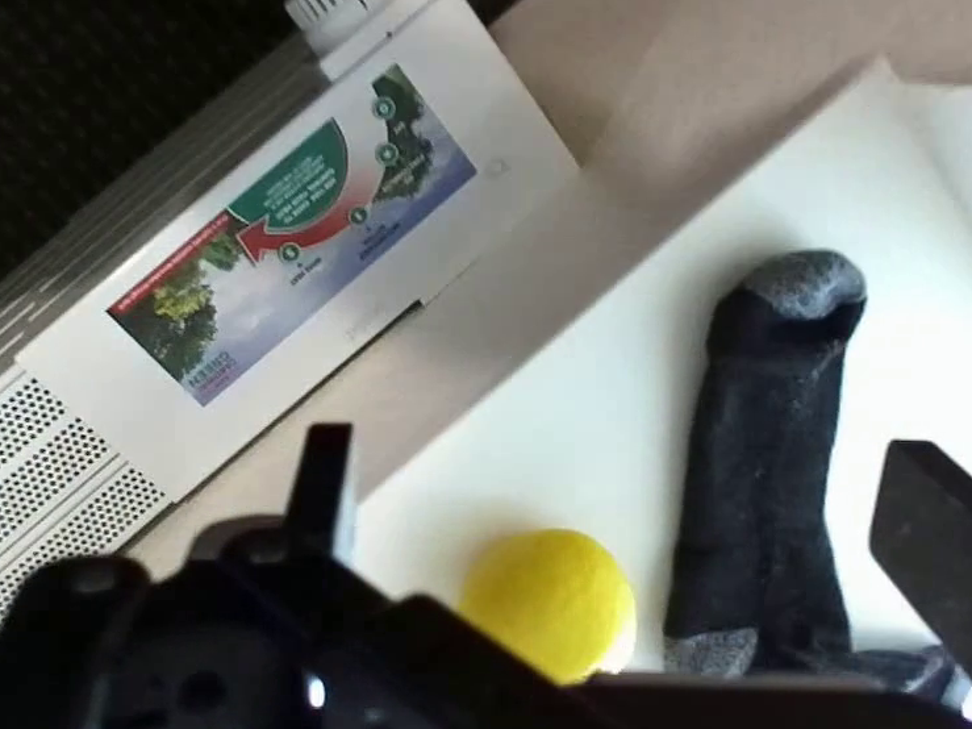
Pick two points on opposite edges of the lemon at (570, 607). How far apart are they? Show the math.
True size ≈ 7.1 cm
Opposite edges: (483, 549), (631, 648)
Apparent size = sqrt((631 - 483)^2 + (648 - 549)^2) = 178 px
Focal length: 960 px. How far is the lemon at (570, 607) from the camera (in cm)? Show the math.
Distance from the camera = focal length * true size / apparent size = 960 * 7.1 / 178 = 38.3 cm
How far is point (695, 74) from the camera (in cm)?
55.7
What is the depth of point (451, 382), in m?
0.435
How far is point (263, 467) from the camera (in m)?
0.534
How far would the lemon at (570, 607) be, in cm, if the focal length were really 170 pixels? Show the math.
Distance from the camera = focal length * true size / apparent size = 170 * 7.1 / 178 = 6.8 cm
